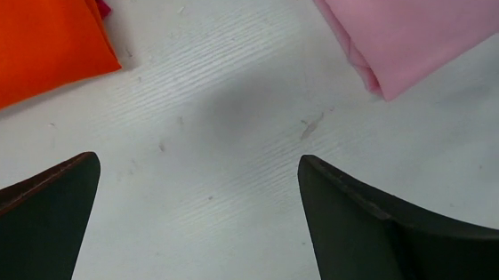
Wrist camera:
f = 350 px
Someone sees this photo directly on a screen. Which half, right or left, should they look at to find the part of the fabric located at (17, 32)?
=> left
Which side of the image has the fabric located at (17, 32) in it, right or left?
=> left
